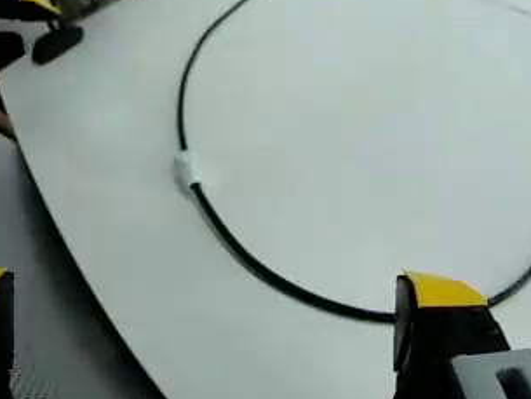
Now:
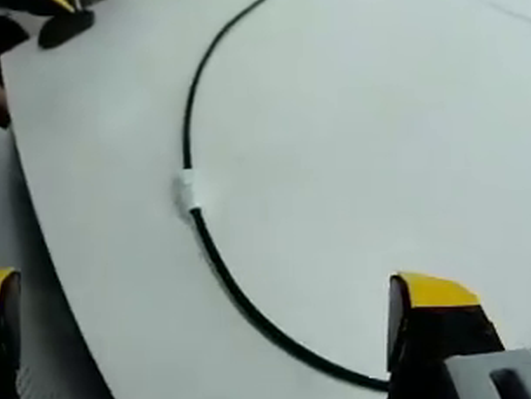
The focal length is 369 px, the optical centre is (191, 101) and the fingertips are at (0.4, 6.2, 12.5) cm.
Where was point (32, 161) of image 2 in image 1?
[39, 167]
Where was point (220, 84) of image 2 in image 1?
[208, 83]
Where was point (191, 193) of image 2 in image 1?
[190, 170]
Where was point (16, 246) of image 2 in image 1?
[32, 248]
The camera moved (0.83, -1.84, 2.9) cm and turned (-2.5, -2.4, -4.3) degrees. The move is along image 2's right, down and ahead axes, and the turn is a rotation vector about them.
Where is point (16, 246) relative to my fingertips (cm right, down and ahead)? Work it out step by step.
Match in image 1: (32, 248)
Lens distortion: too large to triangulate
Depth ~ 25.8 cm
Right of the camera ~ -14.2 cm
Down from the camera ~ 11.8 cm
Offset = (right, down, depth) - fingertips = (-14.2, 11.8, 25.8) - (0.4, 6.2, 12.5) = (-14.6, 5.6, 13.3) cm
Between the fingers? no
